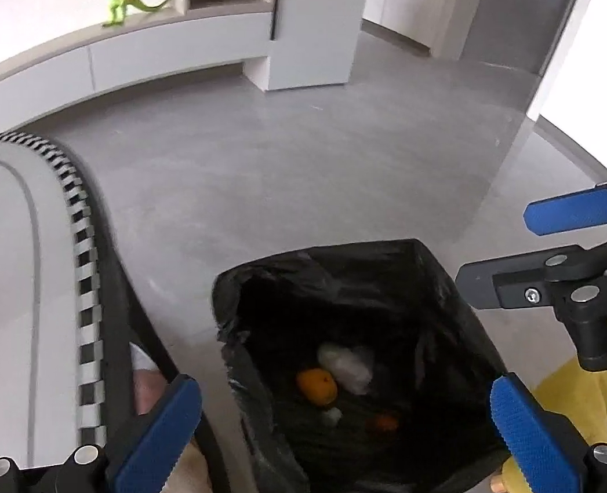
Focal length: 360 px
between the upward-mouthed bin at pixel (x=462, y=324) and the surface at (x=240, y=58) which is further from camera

The surface at (x=240, y=58)

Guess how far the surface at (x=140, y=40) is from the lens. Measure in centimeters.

98.0 cm

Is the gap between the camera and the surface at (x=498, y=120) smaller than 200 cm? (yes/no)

Yes

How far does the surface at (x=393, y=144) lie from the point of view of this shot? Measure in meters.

1.202 m

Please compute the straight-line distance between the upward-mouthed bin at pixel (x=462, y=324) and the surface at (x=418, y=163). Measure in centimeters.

79.7 cm

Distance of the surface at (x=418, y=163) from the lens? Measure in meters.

1.139 m

